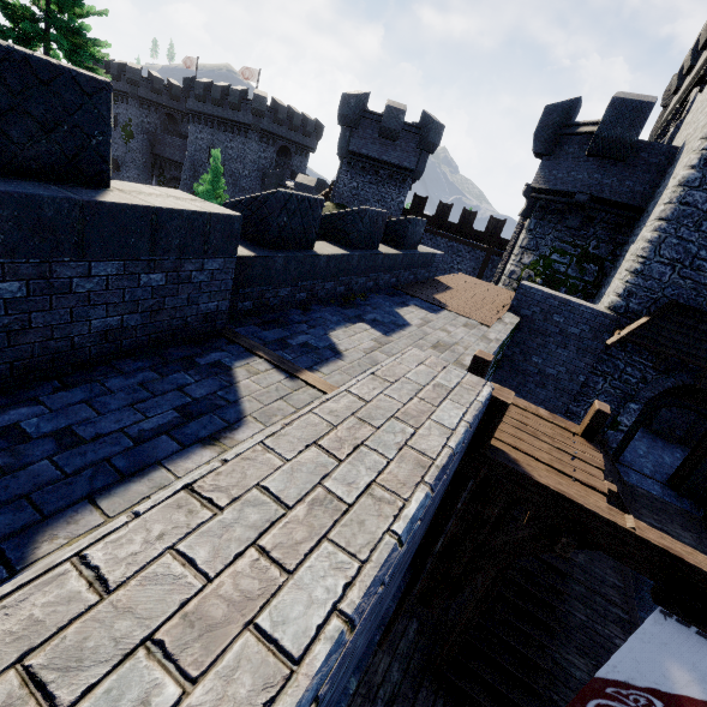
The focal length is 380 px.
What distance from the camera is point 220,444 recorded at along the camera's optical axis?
139 inches

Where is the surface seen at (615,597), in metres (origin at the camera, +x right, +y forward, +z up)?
(7.44, 11.10, -6.93)

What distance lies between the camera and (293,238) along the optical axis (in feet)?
22.7

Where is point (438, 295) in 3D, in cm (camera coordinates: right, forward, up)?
(266, 1204, 181)

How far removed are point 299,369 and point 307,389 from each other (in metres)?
0.46

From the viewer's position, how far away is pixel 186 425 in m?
3.59

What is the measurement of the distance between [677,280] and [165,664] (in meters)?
14.0

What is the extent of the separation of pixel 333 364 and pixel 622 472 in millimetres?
12371

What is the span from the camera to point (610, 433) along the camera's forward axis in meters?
12.3

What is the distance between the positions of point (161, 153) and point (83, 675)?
60.6 metres

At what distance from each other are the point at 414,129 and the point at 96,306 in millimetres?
26761

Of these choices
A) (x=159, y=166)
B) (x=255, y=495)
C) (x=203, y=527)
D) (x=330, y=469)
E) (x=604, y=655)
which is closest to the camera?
(x=203, y=527)

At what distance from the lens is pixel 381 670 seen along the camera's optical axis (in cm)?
770

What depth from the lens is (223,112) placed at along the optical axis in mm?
39331

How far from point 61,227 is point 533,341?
12.9m

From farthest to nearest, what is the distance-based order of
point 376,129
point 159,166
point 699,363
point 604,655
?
point 159,166 → point 376,129 → point 699,363 → point 604,655

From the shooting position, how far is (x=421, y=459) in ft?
7.84

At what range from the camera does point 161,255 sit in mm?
4150

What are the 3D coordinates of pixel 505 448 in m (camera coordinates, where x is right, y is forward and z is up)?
(1.78, 4.53, -1.11)

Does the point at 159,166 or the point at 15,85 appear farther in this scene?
the point at 159,166

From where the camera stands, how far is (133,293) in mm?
4069

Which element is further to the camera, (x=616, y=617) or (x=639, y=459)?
(x=639, y=459)

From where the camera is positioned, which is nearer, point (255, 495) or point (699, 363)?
point (255, 495)
